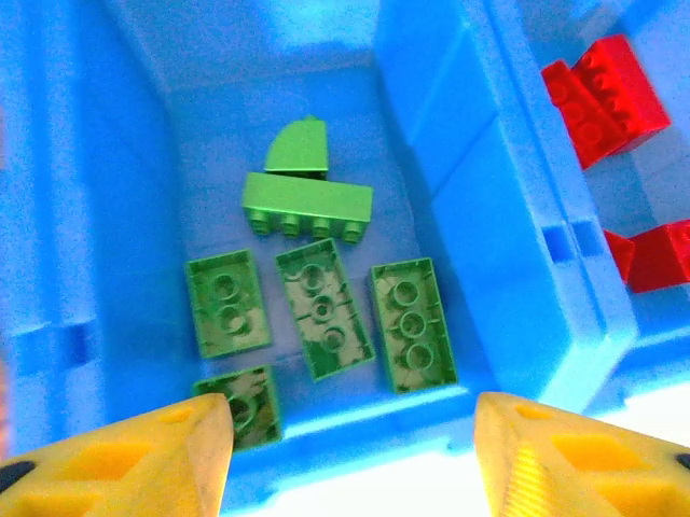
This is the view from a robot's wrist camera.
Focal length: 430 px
**Which way should the gripper drift, left or right, to bump into the red lego at [662, 248]?**
right

**If the arm on the image's left takes whichever of the two is further left, which does it take, the red lego at [662, 248] or the green lego at [334, 336]?**
the green lego

